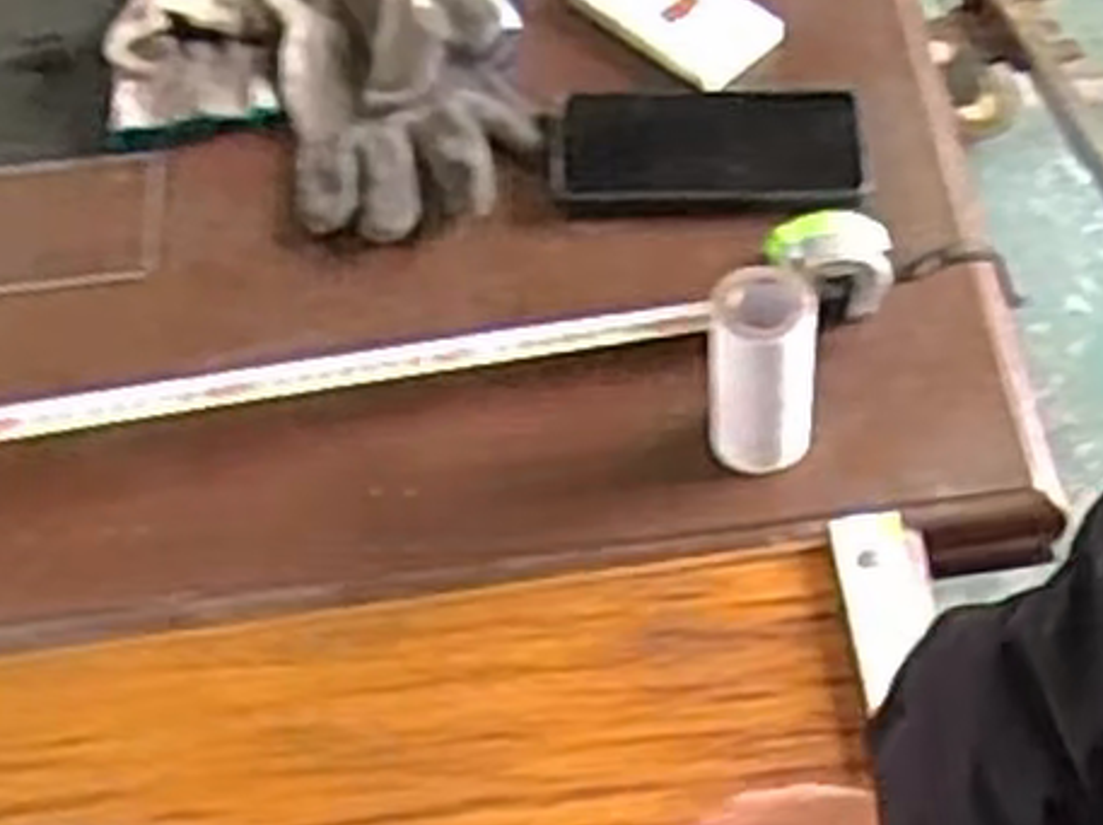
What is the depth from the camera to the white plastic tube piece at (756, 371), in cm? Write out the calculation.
Edges: (763, 263), (763, 478)
Physical size across the line of sight ≈ 9.2 cm
Size in pixels = 478 - 263 = 215 px
Focal length ≈ 1800 px
Depth = focal length × physical size / size in pixels = 1800 × 9.2 / 215 = 77.0 cm
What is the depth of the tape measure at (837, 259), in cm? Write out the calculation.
Edges: (763, 254), (893, 254)
Physical size across the line of sight ≈ 6.0 cm
Size in pixels = 893 - 763 = 130 px
Depth = focal length × physical size / size in pixels = 1800 × 6.0 / 130 = 83.1 cm
